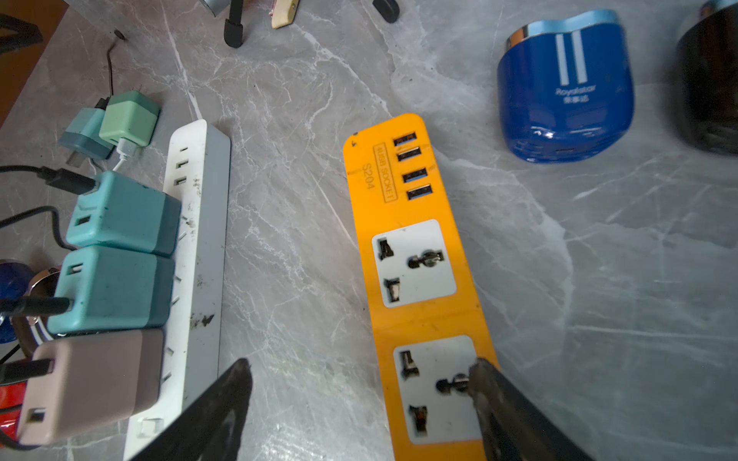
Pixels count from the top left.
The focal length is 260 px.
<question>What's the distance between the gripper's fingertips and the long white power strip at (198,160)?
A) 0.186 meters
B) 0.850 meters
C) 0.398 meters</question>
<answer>A</answer>
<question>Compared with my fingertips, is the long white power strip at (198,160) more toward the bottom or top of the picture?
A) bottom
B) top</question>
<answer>B</answer>
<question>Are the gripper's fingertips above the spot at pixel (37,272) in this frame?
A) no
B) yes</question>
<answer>A</answer>
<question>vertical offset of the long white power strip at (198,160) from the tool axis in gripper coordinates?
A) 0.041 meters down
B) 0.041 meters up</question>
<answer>B</answer>
